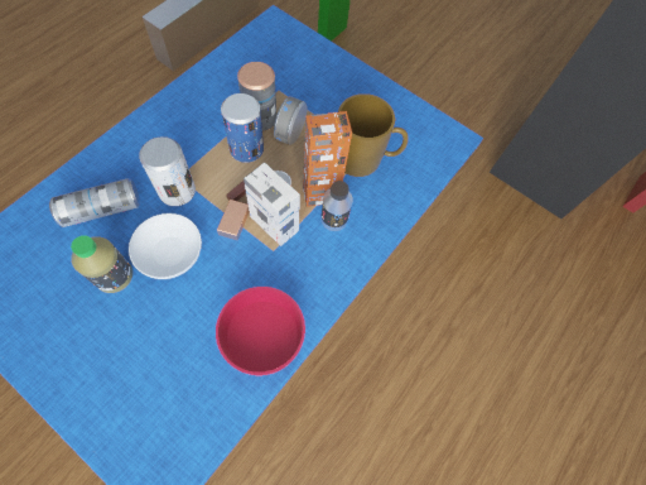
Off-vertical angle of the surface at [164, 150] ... 90°
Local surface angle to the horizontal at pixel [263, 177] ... 0°
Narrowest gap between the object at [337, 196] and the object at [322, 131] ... 0.8 centimeters
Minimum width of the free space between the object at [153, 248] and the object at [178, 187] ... 2.9 centimeters
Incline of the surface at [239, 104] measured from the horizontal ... 0°
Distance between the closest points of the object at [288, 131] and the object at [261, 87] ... 2.1 centimeters
